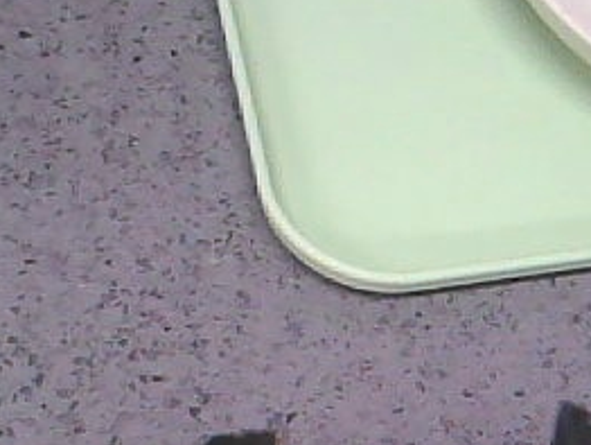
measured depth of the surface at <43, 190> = 29.6 centimeters
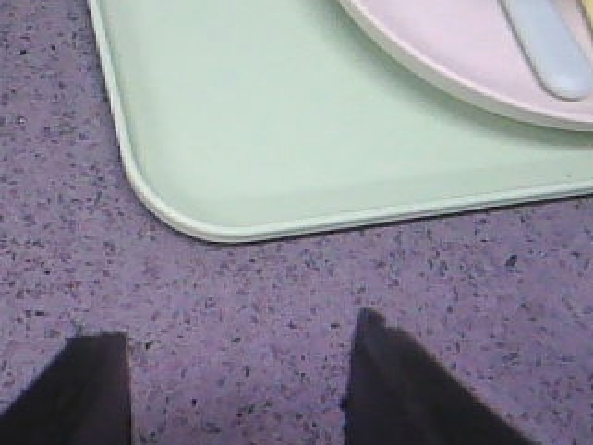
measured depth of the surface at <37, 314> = 26.5 centimeters
